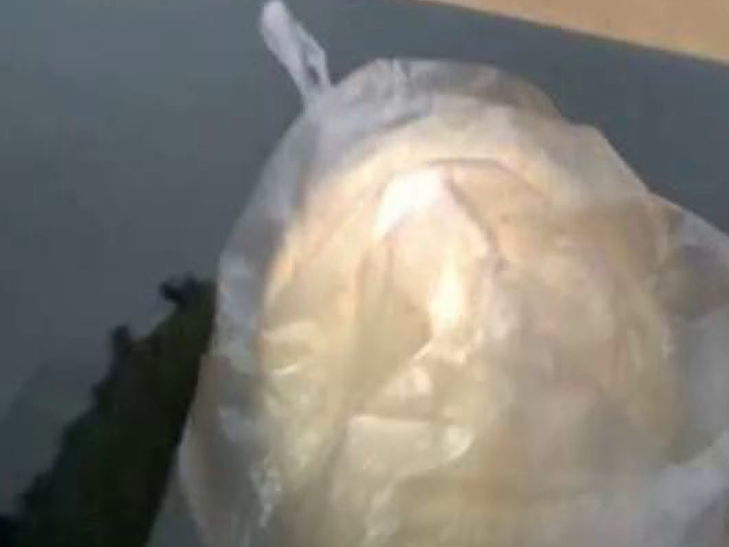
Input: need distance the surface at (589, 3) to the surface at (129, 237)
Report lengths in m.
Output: 0.158
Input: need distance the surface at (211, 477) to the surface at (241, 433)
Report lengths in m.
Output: 0.009
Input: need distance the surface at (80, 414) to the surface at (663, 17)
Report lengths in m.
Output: 0.202
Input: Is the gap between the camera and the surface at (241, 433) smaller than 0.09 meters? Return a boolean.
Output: False
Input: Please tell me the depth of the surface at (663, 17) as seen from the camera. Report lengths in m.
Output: 0.215
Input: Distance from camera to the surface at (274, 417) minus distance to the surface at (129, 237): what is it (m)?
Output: -0.077
